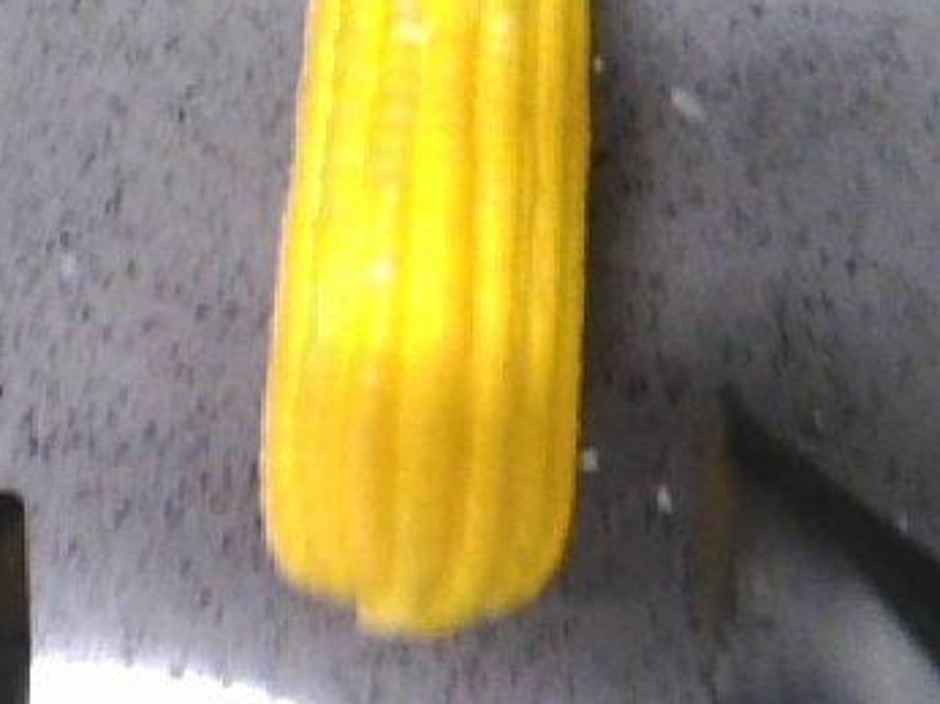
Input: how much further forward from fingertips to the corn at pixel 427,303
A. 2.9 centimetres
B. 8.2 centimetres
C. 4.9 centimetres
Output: B. 8.2 centimetres
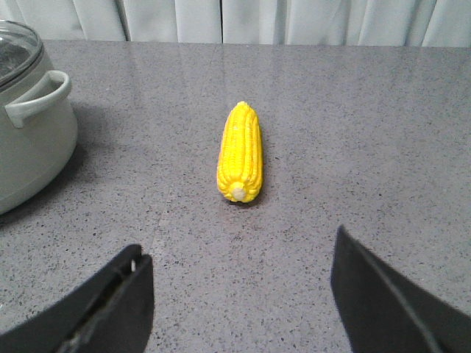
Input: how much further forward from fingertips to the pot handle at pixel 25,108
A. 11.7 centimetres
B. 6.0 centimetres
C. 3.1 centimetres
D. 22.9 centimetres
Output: D. 22.9 centimetres
